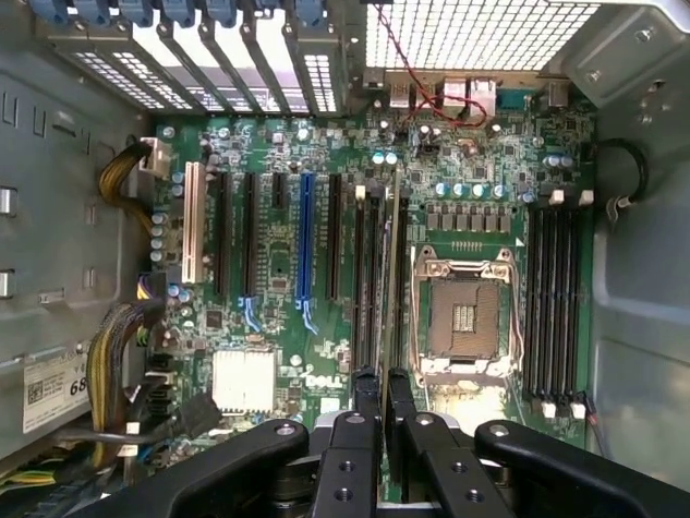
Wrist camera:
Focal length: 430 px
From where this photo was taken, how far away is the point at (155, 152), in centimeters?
29.3 cm.
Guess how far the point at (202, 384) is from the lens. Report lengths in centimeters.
31.6 cm.
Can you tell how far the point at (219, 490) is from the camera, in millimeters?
83 mm.
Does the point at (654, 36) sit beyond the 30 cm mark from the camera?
Nope.
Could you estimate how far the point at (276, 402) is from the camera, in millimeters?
311 mm.
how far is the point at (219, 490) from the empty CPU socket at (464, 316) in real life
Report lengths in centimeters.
25.0 cm.
